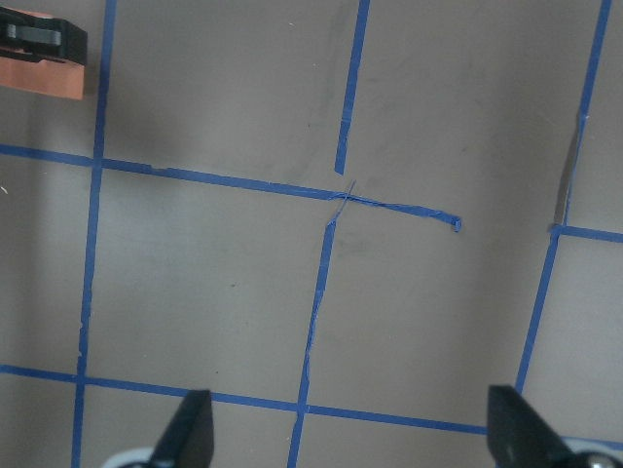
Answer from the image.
I want to know how far the point at <574, 382> is from the camera. [millimetres] approximately 504 mm
Tell me which of the point at <74, 85> and the point at <604, 174> is more distant from the lens. the point at <604, 174>
how about the point at <124, 422>, is it farther than 220 mm from the camera
Reply YES or NO. YES
how far away is the point at <454, 362> from the camera in this shot
[millimetres] approximately 498 mm
